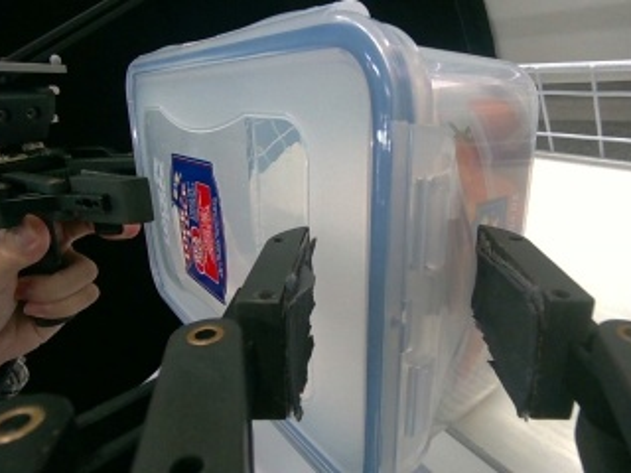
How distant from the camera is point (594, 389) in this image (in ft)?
0.212

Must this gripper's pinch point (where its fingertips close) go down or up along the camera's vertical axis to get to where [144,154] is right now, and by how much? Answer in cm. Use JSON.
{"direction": "up", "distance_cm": 5.2}

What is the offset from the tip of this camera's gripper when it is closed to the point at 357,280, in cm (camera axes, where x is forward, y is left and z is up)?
(0.3, 0.8, -0.5)

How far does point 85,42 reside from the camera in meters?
1.034

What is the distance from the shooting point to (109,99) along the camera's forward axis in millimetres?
1101

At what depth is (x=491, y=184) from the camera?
13.2 centimetres

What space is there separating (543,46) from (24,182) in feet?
5.919

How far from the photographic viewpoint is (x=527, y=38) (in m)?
1.575

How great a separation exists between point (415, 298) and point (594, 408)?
0.149 ft

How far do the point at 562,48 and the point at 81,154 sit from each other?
5.720 feet

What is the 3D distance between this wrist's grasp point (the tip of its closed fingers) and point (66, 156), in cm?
25.4

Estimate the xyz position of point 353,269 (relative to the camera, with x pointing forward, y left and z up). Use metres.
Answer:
(0.115, -0.011, -0.009)

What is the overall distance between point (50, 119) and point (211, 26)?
3.344 ft

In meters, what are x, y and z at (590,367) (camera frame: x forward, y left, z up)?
(0.065, -0.045, -0.021)

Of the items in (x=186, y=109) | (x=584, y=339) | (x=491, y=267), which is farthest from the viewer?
(x=186, y=109)

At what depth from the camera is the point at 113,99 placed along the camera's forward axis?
1106mm

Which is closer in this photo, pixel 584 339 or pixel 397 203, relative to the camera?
pixel 584 339

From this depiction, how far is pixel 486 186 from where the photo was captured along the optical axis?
5.08 inches

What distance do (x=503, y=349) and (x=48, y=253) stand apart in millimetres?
283

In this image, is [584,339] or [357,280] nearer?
[584,339]

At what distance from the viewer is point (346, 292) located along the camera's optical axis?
0.391ft

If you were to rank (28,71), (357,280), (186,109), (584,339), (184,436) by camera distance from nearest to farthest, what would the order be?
1. (184,436)
2. (584,339)
3. (357,280)
4. (186,109)
5. (28,71)

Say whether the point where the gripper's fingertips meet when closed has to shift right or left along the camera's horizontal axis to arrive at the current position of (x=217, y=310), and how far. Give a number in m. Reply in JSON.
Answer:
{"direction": "left", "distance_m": 0.067}

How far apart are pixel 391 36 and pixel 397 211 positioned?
0.037 meters

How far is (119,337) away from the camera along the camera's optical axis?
4.365 ft

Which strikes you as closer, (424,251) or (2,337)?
(424,251)

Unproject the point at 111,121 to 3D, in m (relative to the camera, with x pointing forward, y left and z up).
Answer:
(1.118, 0.505, 0.288)
